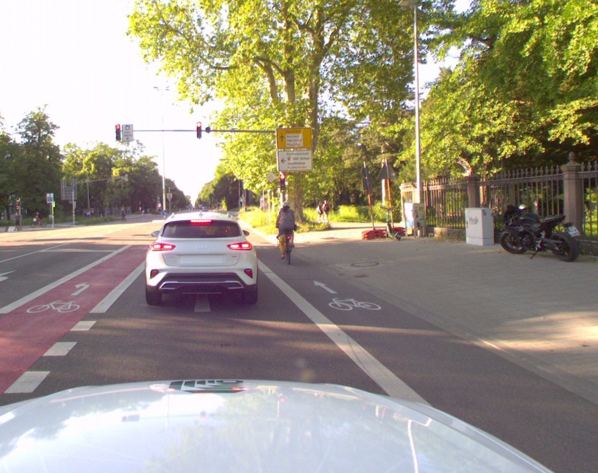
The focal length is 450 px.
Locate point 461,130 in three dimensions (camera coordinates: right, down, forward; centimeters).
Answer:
(573, -393, 1831)

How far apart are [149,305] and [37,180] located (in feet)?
204

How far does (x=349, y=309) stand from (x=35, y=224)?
51.4m

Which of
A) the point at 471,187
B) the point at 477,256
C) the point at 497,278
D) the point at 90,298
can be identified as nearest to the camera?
the point at 90,298

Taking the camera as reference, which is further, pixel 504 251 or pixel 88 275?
pixel 504 251

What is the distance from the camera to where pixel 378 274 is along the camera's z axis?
417 inches

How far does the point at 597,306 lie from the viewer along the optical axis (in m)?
7.06

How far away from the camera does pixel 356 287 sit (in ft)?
31.2

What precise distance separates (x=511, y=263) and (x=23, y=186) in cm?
6190

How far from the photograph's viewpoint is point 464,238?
15.8 meters

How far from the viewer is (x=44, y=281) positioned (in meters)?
8.98

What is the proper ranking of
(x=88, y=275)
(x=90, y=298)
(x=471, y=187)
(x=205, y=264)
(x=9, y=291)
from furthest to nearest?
(x=471, y=187) → (x=88, y=275) → (x=9, y=291) → (x=90, y=298) → (x=205, y=264)

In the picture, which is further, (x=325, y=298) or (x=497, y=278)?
(x=497, y=278)

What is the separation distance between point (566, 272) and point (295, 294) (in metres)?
4.93

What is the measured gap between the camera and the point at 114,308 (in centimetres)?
670

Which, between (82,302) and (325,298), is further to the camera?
(325,298)

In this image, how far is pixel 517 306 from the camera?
7331mm

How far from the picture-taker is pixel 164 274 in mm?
6631

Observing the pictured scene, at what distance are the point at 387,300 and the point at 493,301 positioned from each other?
1.50 meters

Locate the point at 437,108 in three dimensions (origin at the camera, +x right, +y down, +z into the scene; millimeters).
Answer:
(5123, -4967, 18960)

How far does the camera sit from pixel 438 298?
8069 millimetres

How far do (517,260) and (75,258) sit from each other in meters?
11.9

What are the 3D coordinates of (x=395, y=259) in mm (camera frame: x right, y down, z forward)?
(2317, 556, 12621)
